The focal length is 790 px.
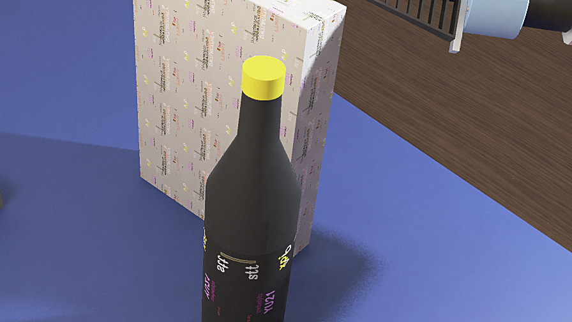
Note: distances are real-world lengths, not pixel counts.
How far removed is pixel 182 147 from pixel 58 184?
0.164 m

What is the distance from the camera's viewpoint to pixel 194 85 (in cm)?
74.9

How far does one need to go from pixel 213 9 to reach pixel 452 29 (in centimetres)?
20.2

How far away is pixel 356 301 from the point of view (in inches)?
31.03

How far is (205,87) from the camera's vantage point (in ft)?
2.426

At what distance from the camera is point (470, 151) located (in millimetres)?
2234

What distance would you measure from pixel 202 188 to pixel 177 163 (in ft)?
0.122

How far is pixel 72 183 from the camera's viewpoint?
0.878 metres

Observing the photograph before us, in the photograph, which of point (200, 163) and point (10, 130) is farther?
point (10, 130)

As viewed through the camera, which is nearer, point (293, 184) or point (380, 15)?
point (293, 184)

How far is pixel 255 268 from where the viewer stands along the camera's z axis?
63.2cm

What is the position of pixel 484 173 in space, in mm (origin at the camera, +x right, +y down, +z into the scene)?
(541, 34, 2166)

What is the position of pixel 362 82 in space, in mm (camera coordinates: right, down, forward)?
(234, -240, 2439)

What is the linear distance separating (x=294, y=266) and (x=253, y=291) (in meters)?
0.169

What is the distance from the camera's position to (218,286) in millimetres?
658

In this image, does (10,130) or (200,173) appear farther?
(10,130)

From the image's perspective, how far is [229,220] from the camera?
0.602 m
